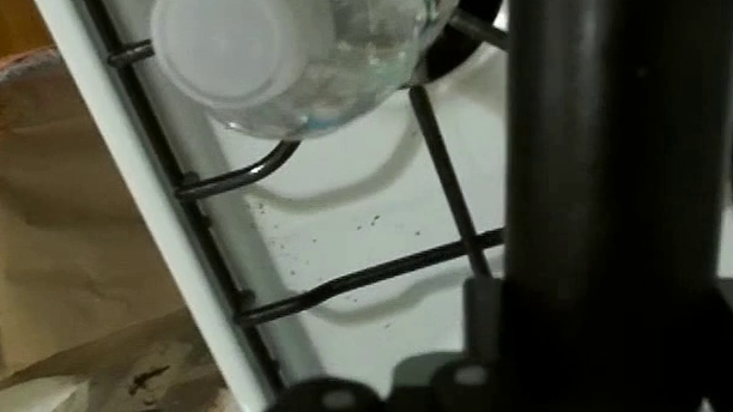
From this vantage point, how far off is the spot at (x=2, y=138)?
A. 2.622 m
B. 1.339 m
C. 0.684 m
C
Give me the depth of the spot at (x=79, y=320).
A. 0.347 m
B. 0.517 m
B
Could you estimate how much farther the spot at (x=73, y=306) is from the camera than the spot at (x=223, y=5)?
A. 0.363 m
B. 0.531 m
A
